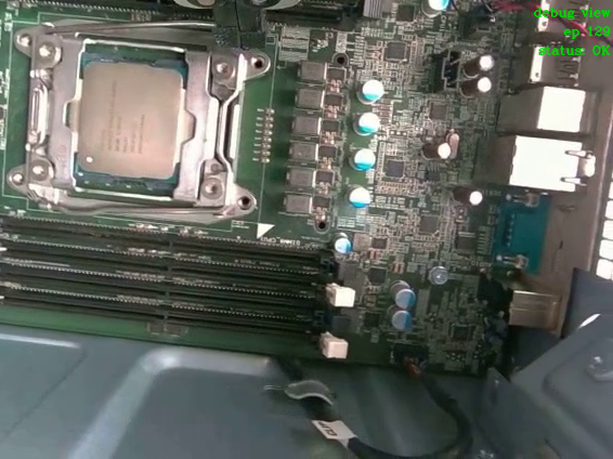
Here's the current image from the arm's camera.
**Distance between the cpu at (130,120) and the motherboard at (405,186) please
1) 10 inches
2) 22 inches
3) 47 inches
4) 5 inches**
4

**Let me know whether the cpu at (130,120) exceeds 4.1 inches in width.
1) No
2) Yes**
1

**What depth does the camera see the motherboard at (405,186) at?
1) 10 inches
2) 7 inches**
2

